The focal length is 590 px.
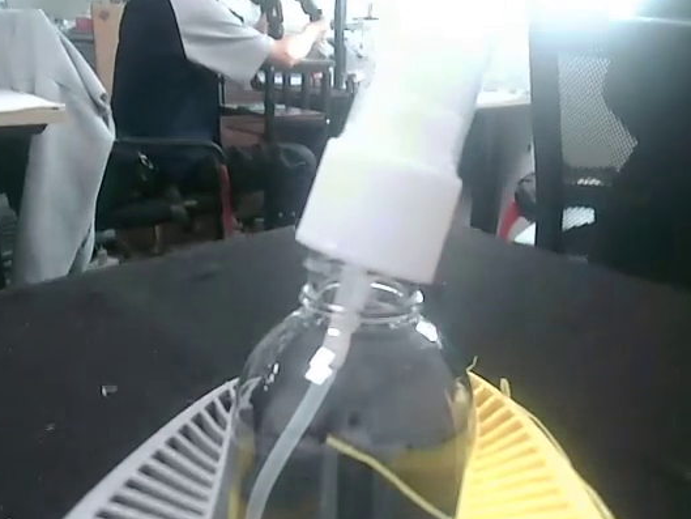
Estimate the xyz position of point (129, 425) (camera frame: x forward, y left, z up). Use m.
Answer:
(0.238, 0.087, -0.067)

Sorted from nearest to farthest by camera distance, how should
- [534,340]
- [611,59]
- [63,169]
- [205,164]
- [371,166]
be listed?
1. [371,166]
2. [534,340]
3. [611,59]
4. [63,169]
5. [205,164]

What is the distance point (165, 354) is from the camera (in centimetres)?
28.8

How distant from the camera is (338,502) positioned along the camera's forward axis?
94 mm

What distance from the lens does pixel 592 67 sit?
0.587m

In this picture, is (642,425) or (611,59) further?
(611,59)

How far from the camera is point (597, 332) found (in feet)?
1.096

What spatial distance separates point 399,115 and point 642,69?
527 millimetres

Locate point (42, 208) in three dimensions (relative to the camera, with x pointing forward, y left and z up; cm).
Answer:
(136.5, 69.3, 11.6)

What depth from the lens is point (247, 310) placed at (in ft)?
1.113

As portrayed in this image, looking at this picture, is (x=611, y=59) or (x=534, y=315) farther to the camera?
(x=611, y=59)

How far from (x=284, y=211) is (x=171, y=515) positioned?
76.06 inches

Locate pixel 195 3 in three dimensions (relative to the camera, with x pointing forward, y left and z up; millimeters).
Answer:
(1800, 449, 765)

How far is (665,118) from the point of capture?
0.526 m

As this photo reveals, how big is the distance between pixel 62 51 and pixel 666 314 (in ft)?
4.634

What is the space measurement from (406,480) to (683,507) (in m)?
0.168

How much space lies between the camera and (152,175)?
1716 millimetres

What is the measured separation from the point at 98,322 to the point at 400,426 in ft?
0.846

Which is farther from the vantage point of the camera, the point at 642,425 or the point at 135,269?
the point at 135,269

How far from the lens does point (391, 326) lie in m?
0.097

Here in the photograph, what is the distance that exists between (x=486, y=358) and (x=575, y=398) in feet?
0.150

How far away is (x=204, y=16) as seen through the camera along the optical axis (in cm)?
180.9

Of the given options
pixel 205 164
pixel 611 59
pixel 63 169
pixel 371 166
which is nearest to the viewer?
pixel 371 166
